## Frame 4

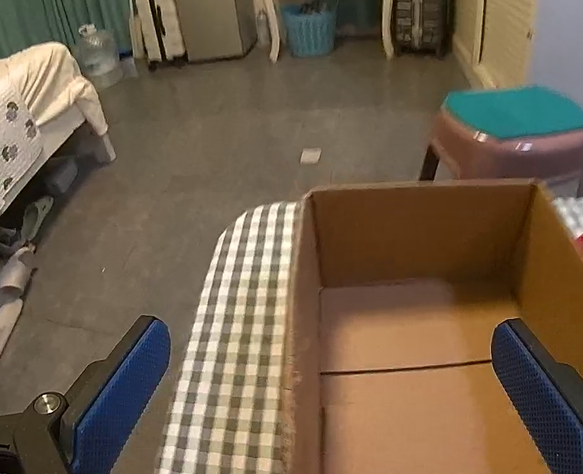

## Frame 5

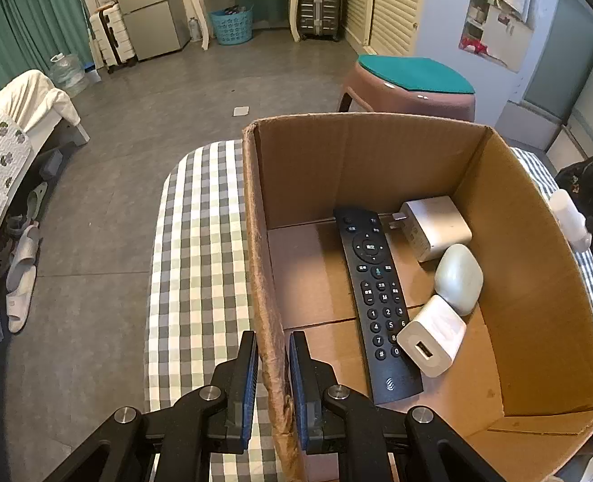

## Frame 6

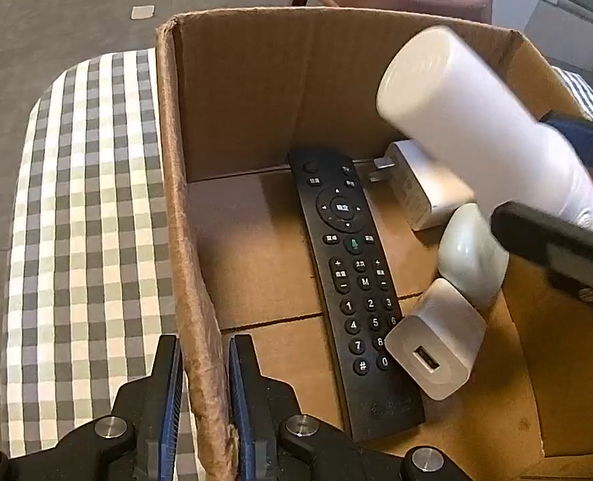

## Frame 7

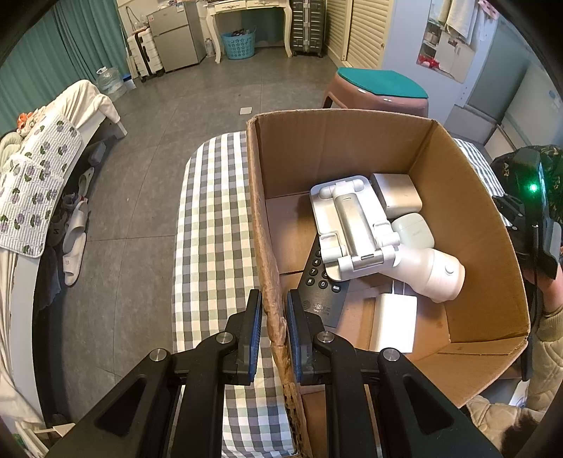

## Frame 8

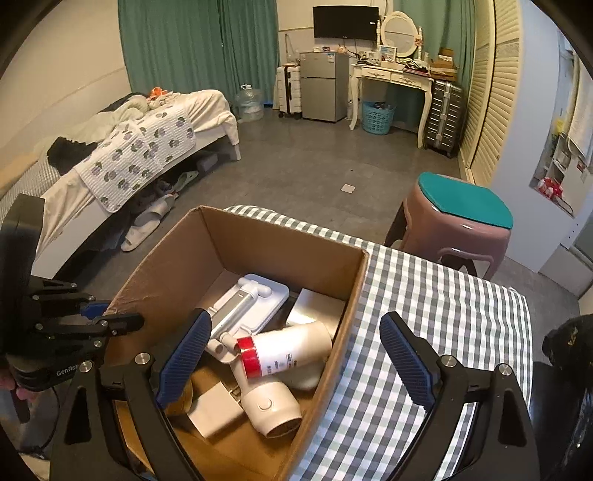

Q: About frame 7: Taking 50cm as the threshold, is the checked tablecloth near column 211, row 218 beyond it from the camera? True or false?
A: false
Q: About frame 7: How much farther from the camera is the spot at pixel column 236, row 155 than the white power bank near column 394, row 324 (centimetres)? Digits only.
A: 13
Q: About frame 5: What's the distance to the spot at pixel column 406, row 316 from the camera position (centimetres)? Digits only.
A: 18
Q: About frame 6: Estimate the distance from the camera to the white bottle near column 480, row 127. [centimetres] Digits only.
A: 10
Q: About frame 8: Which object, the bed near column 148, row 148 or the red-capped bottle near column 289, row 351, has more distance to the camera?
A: bed
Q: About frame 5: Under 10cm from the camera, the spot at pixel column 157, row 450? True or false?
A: true
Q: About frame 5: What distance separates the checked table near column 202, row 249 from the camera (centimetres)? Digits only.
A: 23
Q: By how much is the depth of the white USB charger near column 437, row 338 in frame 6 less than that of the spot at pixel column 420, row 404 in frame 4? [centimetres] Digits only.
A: 10
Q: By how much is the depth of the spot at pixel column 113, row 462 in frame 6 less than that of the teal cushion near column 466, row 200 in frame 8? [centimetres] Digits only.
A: 41
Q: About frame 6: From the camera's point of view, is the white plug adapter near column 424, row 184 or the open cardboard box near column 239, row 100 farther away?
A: white plug adapter
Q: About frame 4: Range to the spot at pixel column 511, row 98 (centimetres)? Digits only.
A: 68
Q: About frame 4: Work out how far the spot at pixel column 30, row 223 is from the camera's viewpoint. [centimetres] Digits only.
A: 133
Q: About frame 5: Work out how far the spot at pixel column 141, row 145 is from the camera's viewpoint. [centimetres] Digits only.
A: 111
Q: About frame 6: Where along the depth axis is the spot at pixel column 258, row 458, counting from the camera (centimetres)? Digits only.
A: 7
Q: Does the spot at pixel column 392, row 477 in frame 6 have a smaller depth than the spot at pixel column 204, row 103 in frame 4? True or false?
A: true
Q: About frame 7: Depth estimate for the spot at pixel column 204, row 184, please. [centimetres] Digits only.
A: 26
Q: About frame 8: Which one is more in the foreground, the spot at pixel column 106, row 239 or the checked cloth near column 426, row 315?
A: checked cloth near column 426, row 315
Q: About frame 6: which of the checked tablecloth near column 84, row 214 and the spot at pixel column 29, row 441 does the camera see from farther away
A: checked tablecloth near column 84, row 214
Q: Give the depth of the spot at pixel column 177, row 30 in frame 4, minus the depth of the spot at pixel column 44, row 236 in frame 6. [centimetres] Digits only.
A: 209
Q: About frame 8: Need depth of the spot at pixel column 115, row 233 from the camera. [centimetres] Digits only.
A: 114
